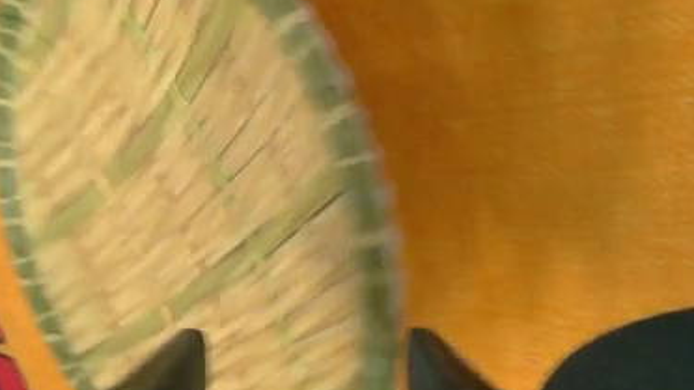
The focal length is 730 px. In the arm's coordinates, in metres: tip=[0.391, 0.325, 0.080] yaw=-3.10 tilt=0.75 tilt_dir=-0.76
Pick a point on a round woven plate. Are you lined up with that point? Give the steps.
Round woven plate: pixel (189, 178)
Where the gripper would land, going straight down: (418, 263)
Offset right in the picture ≈ -0.066 m
Offset up in the picture ≈ 0.016 m
Picture right, in the arm's axes = (cos(yaw), sin(yaw)) = (cos(-3.10), sin(-3.10)) = (-0.999, -0.042)
Picture up, in the arm's axes = (-sin(yaw), cos(yaw)) = (0.042, -0.999)
Move = offset right × picture right + offset up × picture up = -0.066 × (-0.999, -0.042) + 0.016 × (0.042, -0.999) = (0.067, -0.013) m
Goal = tip + move = (0.391, 0.325) + (0.067, -0.013) = (0.458, 0.312) m
Distance to move = √(0.067² + (-0.013)²) = 0.068 m
Lined up (within 0.02 m)? 0.068 ≥ 0.02, so no
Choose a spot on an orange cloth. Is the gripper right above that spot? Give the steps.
Orange cloth: pixel (625, 15)
Where the gripper would land, going straight down: (418, 263)
Offset right in the picture ≈ 0.044 m
Offset up in the picture ≈ 0.063 m
Picture right, in the arm's axes = (cos(yaw), sin(yaw)) = (cos(-3.10), sin(-3.10)) = (-0.999, -0.042)
Picture up, in the arm's axes = (-sin(yaw), cos(yaw)) = (0.042, -0.999)
Move = offset right × picture right + offset up × picture up = 0.044 × (-0.999, -0.042) + 0.063 × (0.042, -0.999) = (-0.041, -0.065) m
Goal = tip + move = (0.391, 0.325) + (-0.041, -0.065) = (0.350, 0.260) m
Distance to move = √((-0.041)² + (-0.065)²) = 0.077 m
Lined up (within 0.02 m)? 0.077 ≥ 0.02, so no
